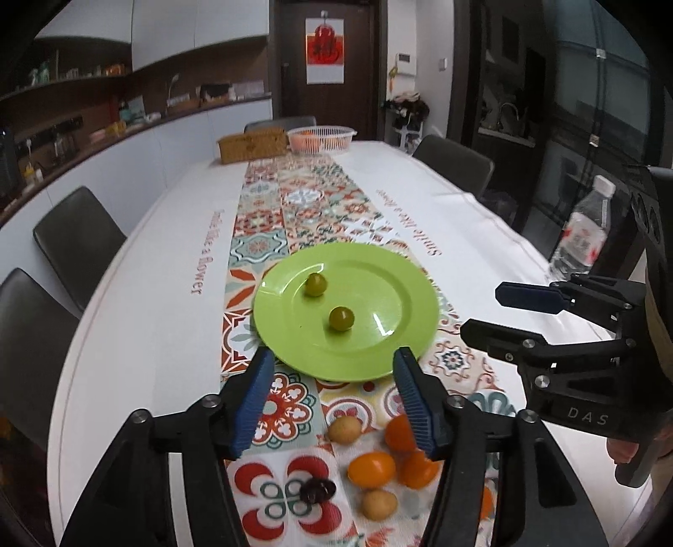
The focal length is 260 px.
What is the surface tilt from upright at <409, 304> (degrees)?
61
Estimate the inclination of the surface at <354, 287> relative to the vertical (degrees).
87
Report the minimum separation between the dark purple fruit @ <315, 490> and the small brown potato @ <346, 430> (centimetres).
3.6
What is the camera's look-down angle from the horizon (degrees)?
40
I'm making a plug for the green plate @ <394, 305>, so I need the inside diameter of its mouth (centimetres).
19.3
